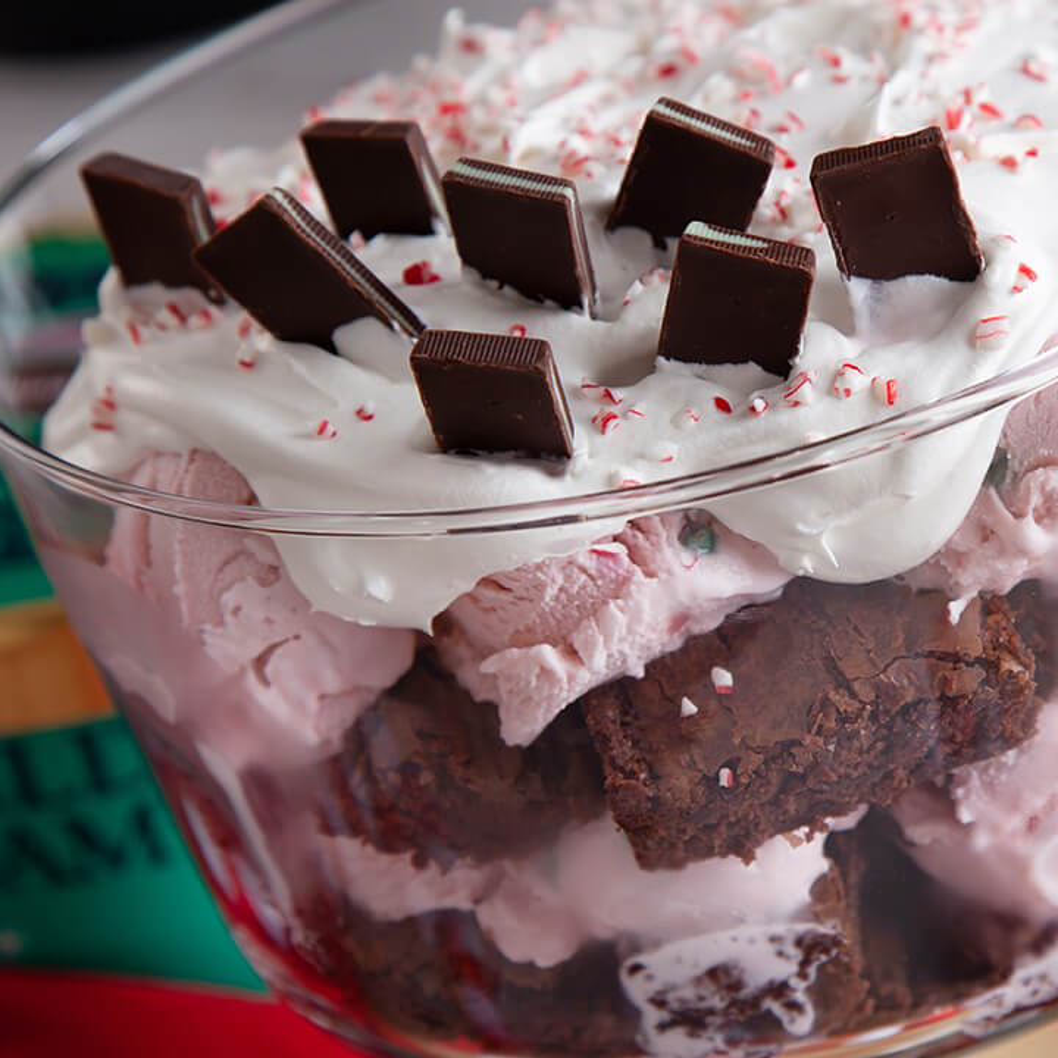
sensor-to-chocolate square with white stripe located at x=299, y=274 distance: 35.4 centimetres
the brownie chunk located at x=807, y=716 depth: 32.8 centimetres
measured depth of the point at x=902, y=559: 31.9 centimetres
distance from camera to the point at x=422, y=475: 33.0 centimetres
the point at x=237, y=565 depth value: 33.6 centimetres
